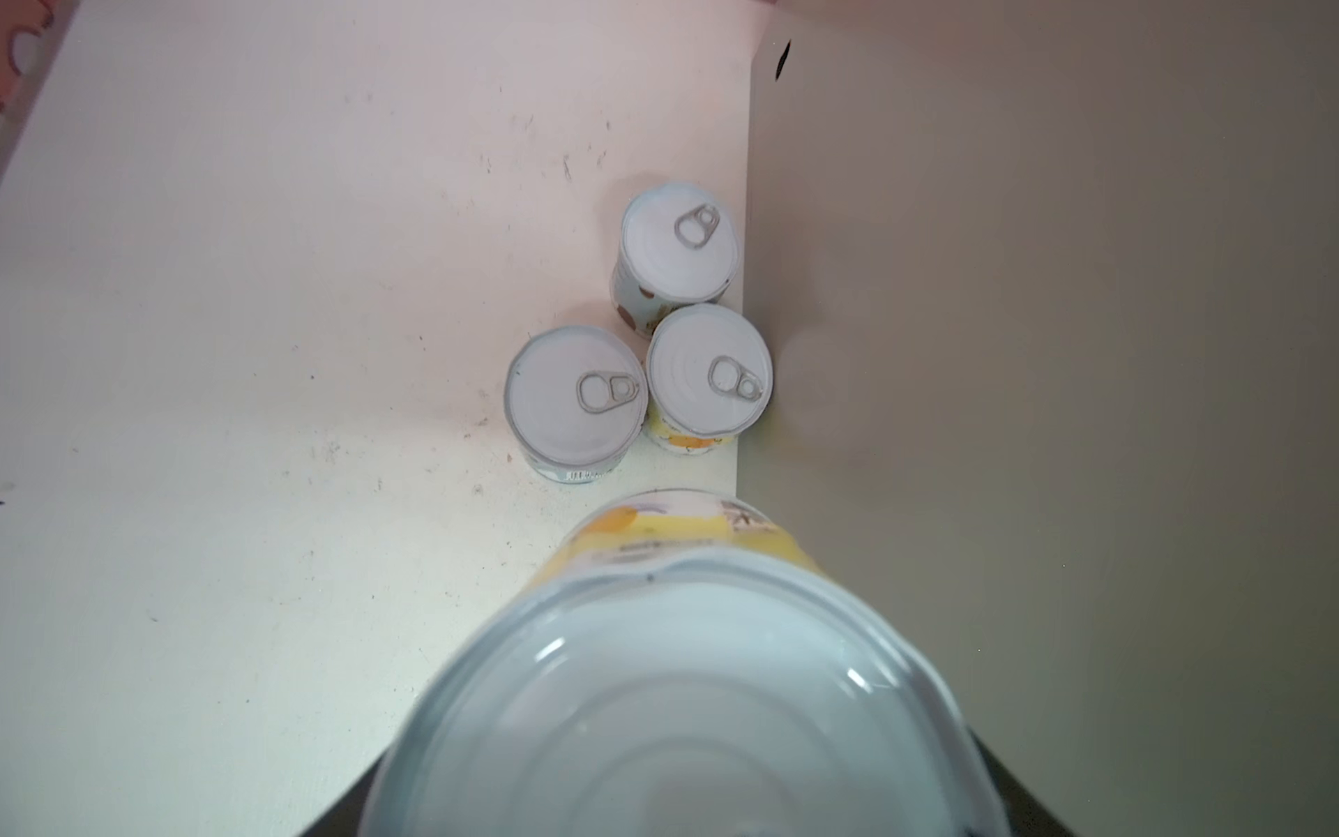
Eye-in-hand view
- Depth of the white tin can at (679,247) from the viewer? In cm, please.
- ~28 cm
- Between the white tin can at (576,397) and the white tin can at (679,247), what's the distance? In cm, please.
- ~11 cm
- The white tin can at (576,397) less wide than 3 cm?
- no
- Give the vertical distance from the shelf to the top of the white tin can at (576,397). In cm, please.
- ~6 cm
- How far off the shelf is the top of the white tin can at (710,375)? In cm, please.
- ~6 cm
